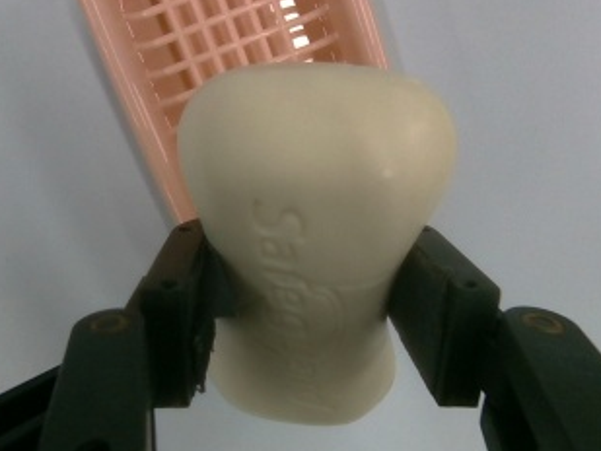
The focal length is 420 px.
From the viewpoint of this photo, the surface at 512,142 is 20.0 centimetres away.
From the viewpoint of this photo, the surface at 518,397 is 6.5 centimetres away.
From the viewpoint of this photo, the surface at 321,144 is 7.1 centimetres away.
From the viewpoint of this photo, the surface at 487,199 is 20.5 centimetres away.
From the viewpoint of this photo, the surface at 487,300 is 7.4 centimetres away.
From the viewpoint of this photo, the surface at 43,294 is 16.4 centimetres away.
